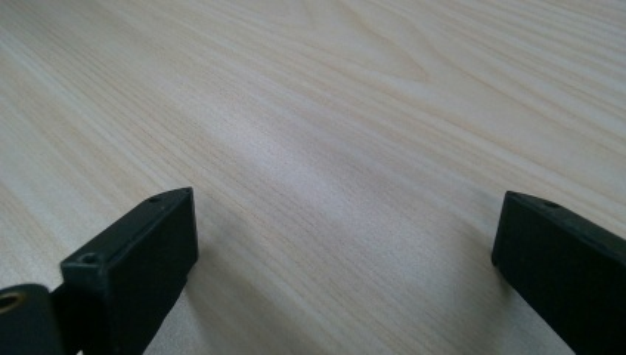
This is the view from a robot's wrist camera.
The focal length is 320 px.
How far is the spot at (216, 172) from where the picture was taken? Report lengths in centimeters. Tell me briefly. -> The distance from the camera to the spot at (216, 172) is 11.4 cm.
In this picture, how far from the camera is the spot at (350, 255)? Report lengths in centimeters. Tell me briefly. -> The distance between the lens and the spot at (350, 255) is 10.0 cm.
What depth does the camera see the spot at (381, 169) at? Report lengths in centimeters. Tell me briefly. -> In this image, the depth of the spot at (381, 169) is roughly 11.4 cm.
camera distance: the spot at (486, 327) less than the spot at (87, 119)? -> yes
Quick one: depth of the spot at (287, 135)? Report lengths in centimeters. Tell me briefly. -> The camera sees the spot at (287, 135) at a depth of 12.1 cm.
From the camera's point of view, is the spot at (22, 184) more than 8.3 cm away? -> yes
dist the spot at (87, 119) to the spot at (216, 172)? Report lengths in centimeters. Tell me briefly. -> The 3D distance between the spot at (87, 119) and the spot at (216, 172) comes to 5.9 cm.
